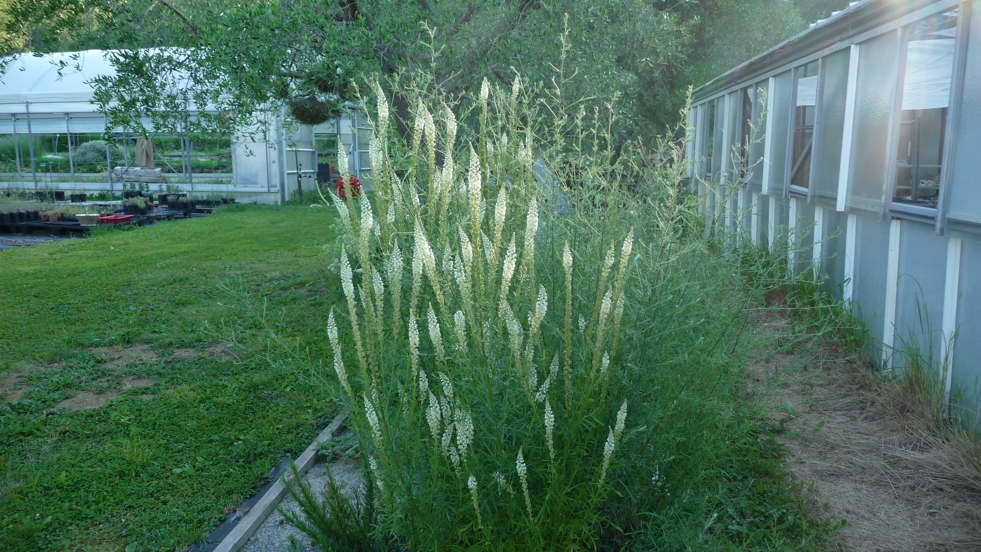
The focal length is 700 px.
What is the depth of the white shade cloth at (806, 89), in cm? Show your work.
Opposite edges: (807, 76), (805, 106)
Physical span ~ 33.3 cm
Apparent span = sqrt((807 - 805)**2 + (106 - 76)**2) = 30 px
Depth = focal length * physical span / apparent span = 700 * 33.3 / 30 = 777.0 cm
